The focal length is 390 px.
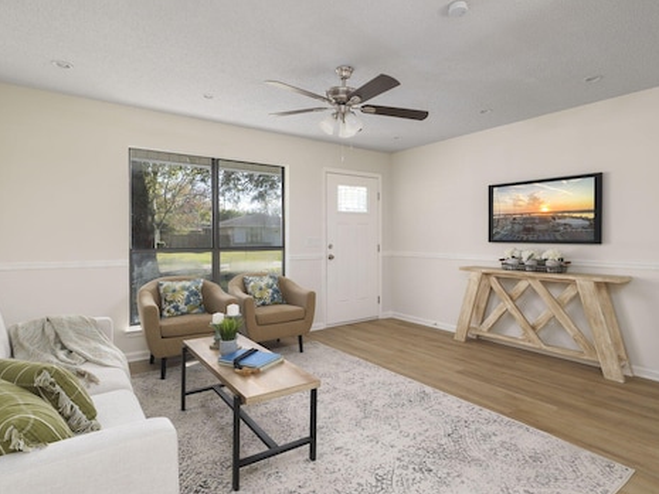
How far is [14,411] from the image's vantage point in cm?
118

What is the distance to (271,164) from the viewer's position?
4.80 meters

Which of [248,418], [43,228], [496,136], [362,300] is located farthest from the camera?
[362,300]

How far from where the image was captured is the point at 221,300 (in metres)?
3.80

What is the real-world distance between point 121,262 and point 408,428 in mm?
3083

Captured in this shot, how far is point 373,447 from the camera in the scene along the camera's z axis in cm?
230

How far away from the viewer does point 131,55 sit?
2.78 metres

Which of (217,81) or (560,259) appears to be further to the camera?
(560,259)

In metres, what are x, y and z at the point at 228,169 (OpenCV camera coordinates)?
(-1.17, -0.91, 4.56)

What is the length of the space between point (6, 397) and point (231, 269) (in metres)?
3.38

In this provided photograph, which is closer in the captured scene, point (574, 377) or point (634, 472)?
point (634, 472)

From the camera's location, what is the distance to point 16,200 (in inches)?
134

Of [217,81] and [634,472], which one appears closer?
[634,472]

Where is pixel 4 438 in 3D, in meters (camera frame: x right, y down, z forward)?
(-0.90, 0.53, 1.10)

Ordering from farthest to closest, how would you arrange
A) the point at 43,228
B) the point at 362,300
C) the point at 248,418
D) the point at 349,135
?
the point at 362,300
the point at 43,228
the point at 349,135
the point at 248,418

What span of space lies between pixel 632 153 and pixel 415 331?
117 inches

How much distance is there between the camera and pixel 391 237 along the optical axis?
594cm

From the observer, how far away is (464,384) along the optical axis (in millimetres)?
3261

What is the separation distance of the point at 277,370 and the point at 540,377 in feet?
8.12

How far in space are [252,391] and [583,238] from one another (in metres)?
3.48

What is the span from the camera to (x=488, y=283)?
4.42m

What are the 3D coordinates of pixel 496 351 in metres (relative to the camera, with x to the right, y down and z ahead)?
(1.80, 1.13, 4.16)

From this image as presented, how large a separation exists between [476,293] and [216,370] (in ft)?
10.4
